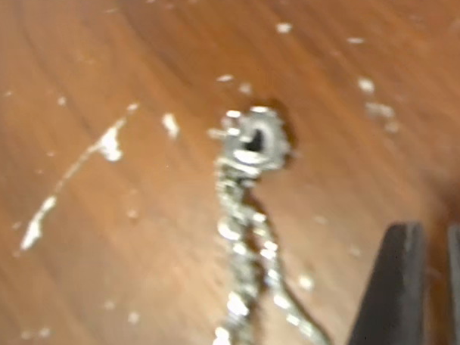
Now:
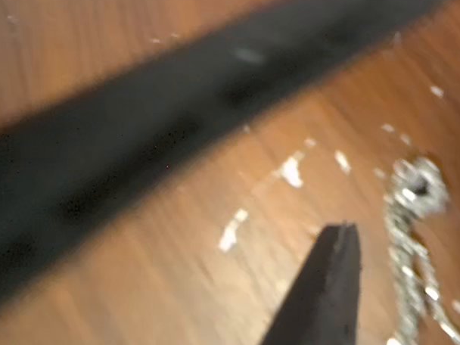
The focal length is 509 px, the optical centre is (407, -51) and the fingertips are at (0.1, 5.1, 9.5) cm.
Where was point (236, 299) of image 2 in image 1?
[38, 312]
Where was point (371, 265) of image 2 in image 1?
[198, 245]
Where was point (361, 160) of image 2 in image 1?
[192, 119]
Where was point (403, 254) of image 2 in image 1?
[236, 226]
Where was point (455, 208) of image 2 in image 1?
[300, 162]
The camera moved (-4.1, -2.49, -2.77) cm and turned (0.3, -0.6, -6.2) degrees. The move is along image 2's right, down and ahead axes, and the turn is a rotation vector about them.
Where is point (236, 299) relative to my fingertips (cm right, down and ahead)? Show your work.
Same point in image 1: (38, 312)
Lens distortion: small
Without the rotation = (38, 312) rotated by (-0.3, 0.6, 6.2) degrees = (8, 272)
Disparity in x = 8 - 236 = -228 px
Pixels from centre = 8 - 407 = -399 px
Depth = (focal length * move right - pixels from centre * move ahead) / disparity = (509 * (-4.1) - (-399) * (-2.77)) / (-228) = (-2086.9 - 1105.23) / (-228) = -3192.13 / (-228) = 14.0 cm
Right of the camera ≈ -4.7 cm
Down from the camera ≈ 9.0 cm
From the fingertips = (right, down, depth) - fingertips = (-4.7, 9.0, 14.0) - (0.1, 5.1, 9.5) = (-4.8, 3.9, 4.5) cm
Between the fingers? no
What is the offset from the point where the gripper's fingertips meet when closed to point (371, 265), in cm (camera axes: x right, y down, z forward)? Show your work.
Same point in image 1: (198, 245)
Lens distortion: small
Without the rotation = (198, 245) rotated by (-0.3, 0.6, 6.2) degrees = (173, 223)
Disparity in x = 173 - 371 = -198 px
Pixels from centre = 173 - 407 = -234 px
Depth = (focal length * move right - pixels from centre * move ahead) / disparity = (509 * (-4.1) - (-234) * (-2.77)) / (-198) = (-2086.9 - 648.18) / (-198) = -2735.08 / (-198) = 13.8 cm
Right of the camera ≈ -1.0 cm
Down from the camera ≈ 8.0 cm
From the fingertips = (right, down, depth) - fingertips = (-1.0, 8.0, 13.8) - (0.1, 5.1, 9.5) = (-1.1, 2.9, 4.3) cm
Between the fingers? no
